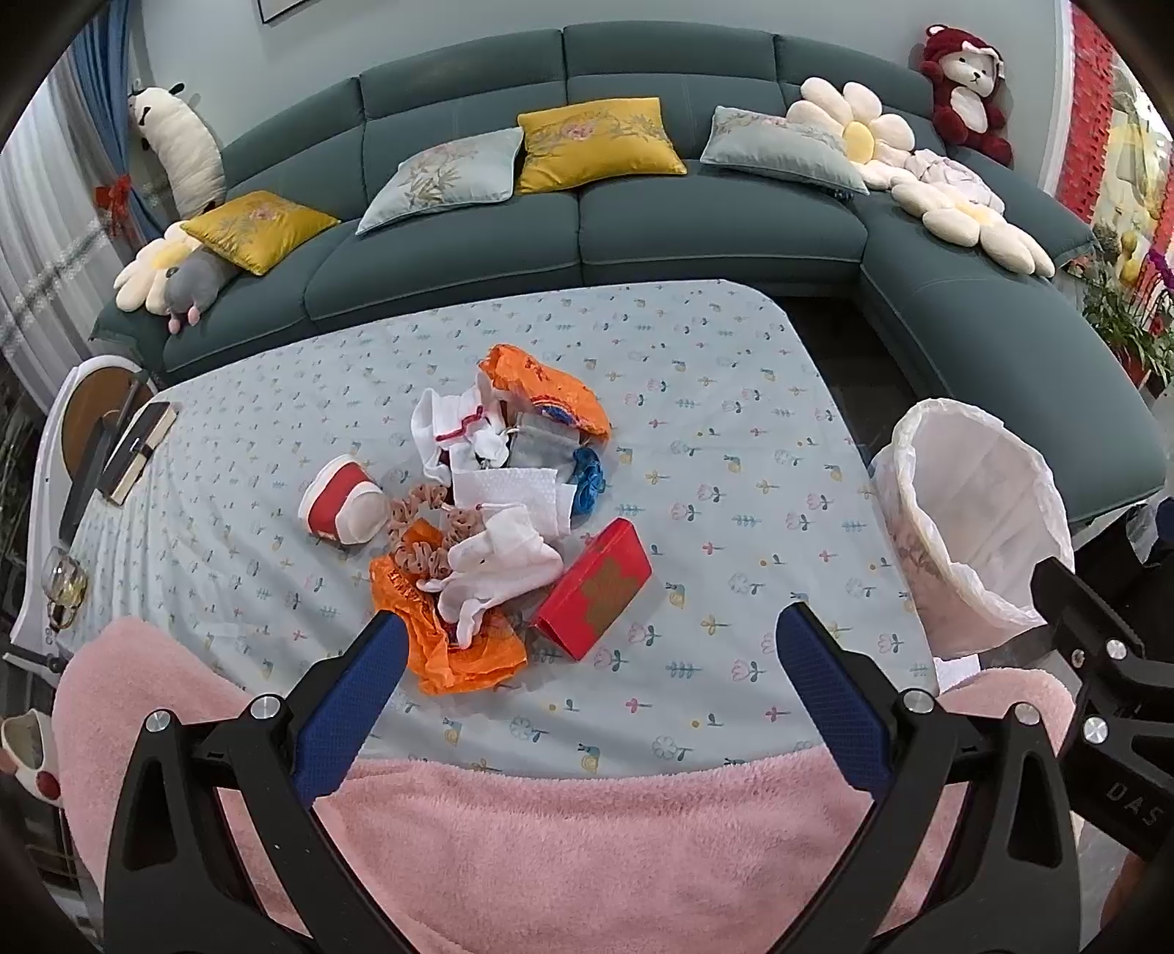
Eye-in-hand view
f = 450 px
Operator: Which way along the image's horizontal axis does the red-and-white paper cup need to go to meet the light blue flowered cloth at pixel (734, 439)? Reply with left or right.
Robot: right
Operator: The flat red box at pixel (594, 587) doesn't move. Which way, right or left, does the red-and-white paper cup need to travel in the image to reach it?
Robot: right
Operator: For the light blue flowered cloth at pixel (734, 439) to reach the flat red box at pixel (594, 587), which vertical direction in the image does it need to move?
Robot: down
